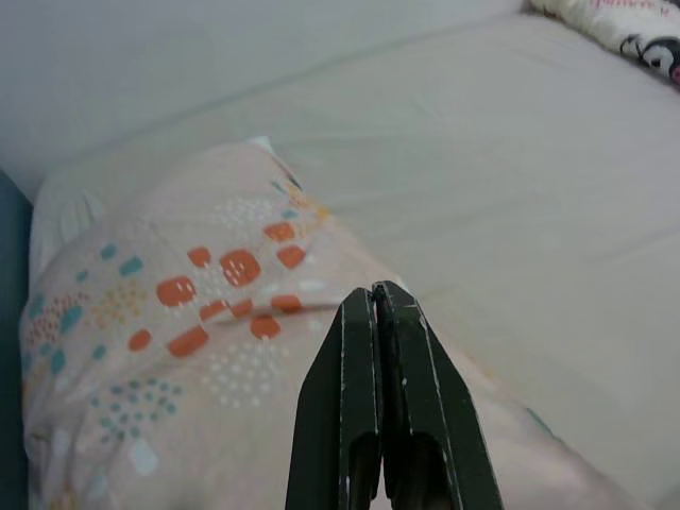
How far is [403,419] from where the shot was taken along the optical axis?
68mm

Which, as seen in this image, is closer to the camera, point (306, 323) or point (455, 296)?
point (306, 323)

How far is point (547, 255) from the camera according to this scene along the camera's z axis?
51.8 cm

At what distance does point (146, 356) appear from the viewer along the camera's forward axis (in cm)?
34.0

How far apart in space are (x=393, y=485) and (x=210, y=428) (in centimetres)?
25.7

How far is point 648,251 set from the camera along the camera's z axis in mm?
512

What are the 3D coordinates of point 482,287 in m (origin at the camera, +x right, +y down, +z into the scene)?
(0.156, 0.039, 0.495)

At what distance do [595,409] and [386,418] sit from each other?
0.408 metres

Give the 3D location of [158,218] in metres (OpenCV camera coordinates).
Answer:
(-0.196, -0.036, 0.456)

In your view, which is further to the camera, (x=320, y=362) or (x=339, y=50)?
(x=339, y=50)

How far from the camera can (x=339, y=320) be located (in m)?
0.091

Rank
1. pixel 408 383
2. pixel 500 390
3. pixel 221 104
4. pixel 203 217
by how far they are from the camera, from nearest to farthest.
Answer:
pixel 408 383 → pixel 500 390 → pixel 203 217 → pixel 221 104

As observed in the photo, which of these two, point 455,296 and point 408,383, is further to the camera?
point 455,296

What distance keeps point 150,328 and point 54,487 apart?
0.397ft

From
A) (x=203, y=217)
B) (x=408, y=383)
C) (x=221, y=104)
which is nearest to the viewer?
(x=408, y=383)

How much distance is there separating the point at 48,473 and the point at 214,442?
0.383ft

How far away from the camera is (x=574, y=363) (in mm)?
427

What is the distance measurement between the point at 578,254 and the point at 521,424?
0.294m

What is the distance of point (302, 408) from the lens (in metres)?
0.072

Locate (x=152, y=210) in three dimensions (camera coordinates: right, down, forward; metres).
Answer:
(-0.207, -0.045, 0.465)

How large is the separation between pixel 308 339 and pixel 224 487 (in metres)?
0.113

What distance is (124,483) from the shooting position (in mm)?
282

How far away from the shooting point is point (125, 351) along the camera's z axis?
0.348 metres
